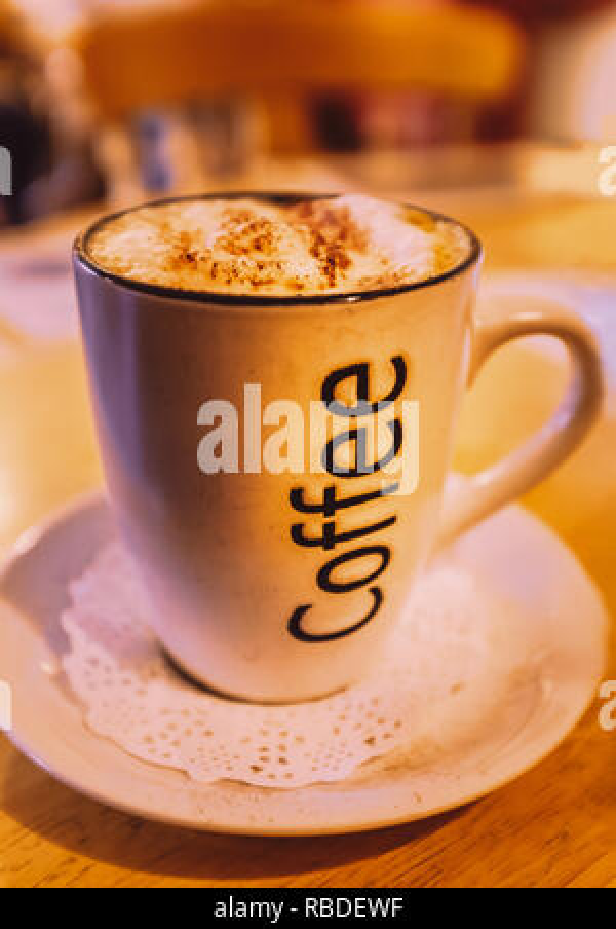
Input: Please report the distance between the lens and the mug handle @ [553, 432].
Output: 0.323 m
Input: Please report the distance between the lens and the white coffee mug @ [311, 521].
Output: 0.284 m
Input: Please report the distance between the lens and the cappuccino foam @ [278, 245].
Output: 0.285 m
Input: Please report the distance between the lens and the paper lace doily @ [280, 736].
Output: 0.294 m
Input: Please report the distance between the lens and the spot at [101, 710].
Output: 0.297 m
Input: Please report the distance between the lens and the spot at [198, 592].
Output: 0.299 m
